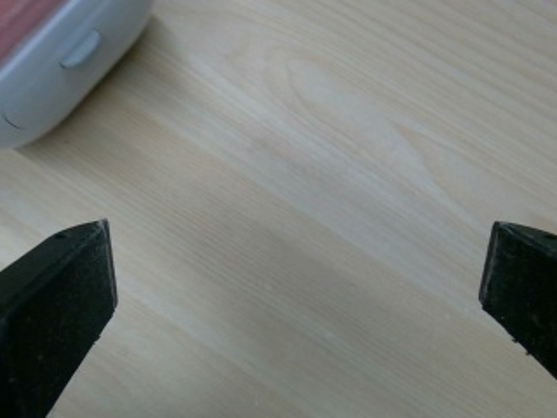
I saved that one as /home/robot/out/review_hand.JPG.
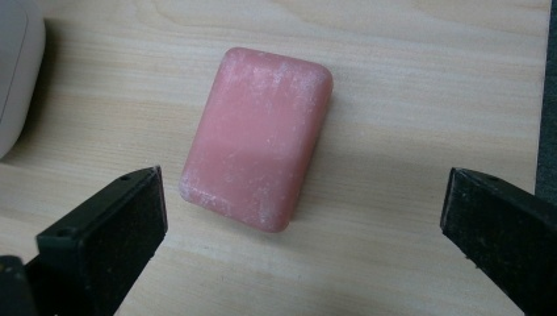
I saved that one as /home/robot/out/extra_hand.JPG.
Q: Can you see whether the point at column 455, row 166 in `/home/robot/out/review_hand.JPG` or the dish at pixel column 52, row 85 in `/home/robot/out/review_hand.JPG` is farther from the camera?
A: The point at column 455, row 166 in `/home/robot/out/review_hand.JPG`
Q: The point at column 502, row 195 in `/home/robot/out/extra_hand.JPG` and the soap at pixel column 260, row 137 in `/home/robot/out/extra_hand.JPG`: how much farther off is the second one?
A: About 5.3 centimetres
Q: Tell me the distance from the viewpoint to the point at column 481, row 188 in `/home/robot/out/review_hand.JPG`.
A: About 20.6 centimetres
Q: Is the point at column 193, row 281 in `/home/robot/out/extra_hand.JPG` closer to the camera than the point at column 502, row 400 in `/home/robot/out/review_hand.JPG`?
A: Yes
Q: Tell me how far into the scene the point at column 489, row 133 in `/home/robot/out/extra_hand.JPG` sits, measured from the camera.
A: About 12.8 centimetres
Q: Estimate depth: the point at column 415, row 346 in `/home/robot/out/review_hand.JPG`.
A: About 18.8 centimetres
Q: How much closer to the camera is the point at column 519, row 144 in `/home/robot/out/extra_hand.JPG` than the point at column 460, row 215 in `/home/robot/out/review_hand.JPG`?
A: 7.7 centimetres
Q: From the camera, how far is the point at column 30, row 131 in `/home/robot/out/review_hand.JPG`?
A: About 16.5 centimetres
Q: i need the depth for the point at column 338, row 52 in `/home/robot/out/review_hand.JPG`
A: About 21.4 centimetres
